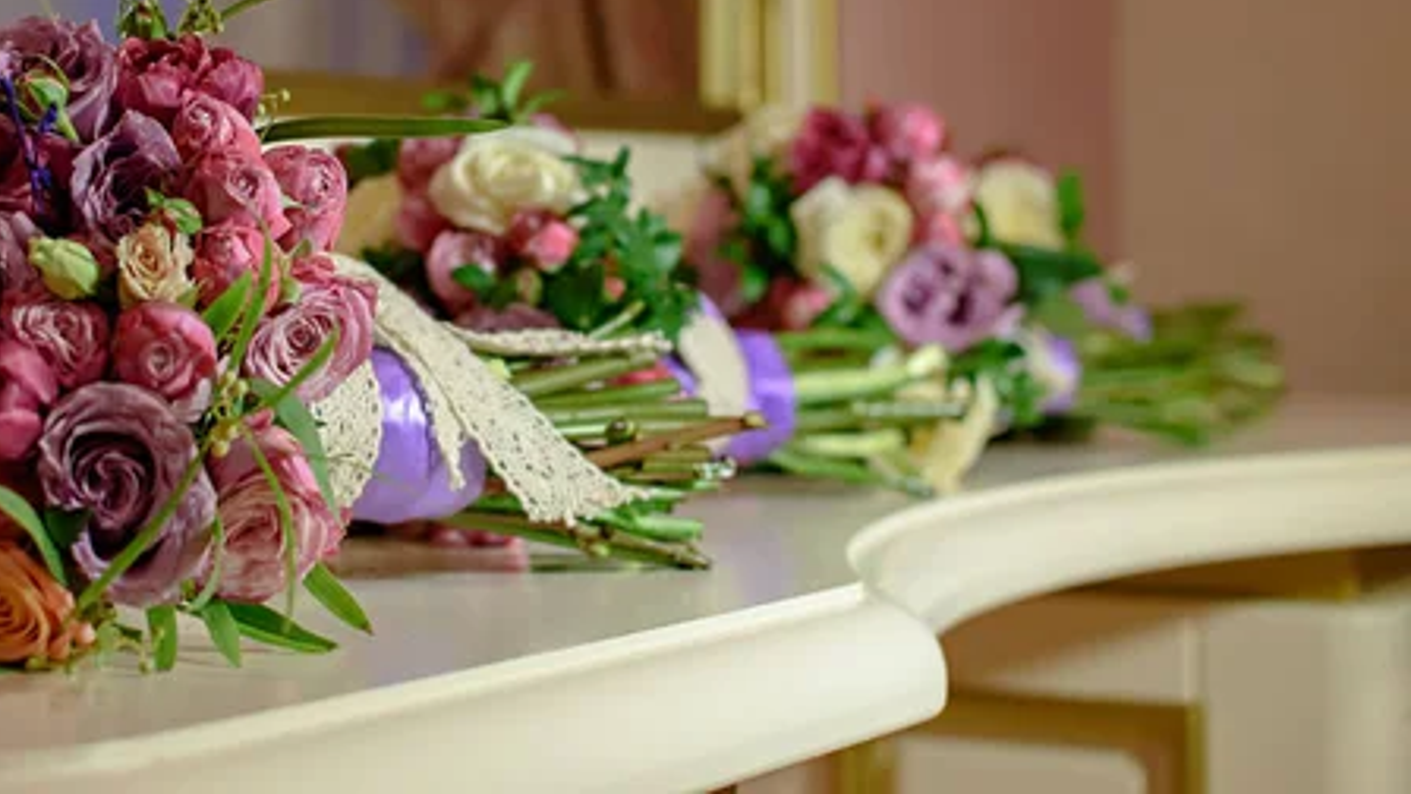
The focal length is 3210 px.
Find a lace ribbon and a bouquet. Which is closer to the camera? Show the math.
Lace ribbon: at (474, 408), depth ≈ 111.9 cm
Bouquet: at (943, 300), depth ≈ 152.7 cm
Comparison: 111.9 < 152.7
Closer to the camera: lace ribbon
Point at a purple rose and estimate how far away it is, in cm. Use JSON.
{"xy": [127, 486], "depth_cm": 91.6}
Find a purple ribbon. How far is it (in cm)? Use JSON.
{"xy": [414, 458], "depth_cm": 111.6}
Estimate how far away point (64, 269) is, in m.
0.925
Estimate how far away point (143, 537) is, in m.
0.899
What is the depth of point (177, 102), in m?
0.959
